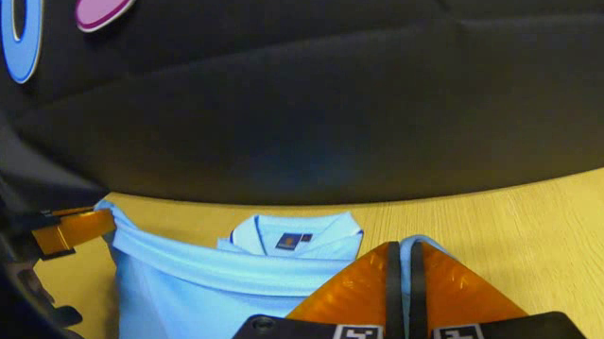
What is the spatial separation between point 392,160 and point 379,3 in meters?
0.17

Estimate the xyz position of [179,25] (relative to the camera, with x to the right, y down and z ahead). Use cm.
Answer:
(-12.6, -13.6, 23.8)

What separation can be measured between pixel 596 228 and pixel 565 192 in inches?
2.82

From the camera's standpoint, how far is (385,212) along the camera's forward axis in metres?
0.34

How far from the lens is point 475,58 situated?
7.39 inches

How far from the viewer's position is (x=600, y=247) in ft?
0.52

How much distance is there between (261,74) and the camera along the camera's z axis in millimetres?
253

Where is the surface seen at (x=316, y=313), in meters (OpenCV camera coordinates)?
(0.000, 0.054, 0.091)

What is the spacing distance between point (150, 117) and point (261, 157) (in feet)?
0.50

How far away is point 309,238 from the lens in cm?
37.5

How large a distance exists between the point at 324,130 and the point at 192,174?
0.746 feet

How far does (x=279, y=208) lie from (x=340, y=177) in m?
0.14

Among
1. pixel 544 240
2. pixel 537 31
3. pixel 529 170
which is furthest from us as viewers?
pixel 529 170

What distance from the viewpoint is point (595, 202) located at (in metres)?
0.20

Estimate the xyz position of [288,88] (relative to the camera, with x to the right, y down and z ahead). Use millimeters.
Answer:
(-13, -78, 256)

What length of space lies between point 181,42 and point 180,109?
8.6 centimetres

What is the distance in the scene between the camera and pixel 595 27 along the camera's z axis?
0.422 feet

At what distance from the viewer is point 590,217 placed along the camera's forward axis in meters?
0.19

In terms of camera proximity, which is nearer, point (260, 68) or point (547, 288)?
point (547, 288)

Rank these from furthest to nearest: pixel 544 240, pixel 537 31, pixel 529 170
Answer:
pixel 529 170 → pixel 544 240 → pixel 537 31

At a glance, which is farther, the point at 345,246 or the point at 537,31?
the point at 345,246

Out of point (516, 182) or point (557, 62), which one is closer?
point (557, 62)

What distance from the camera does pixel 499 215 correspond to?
256 millimetres
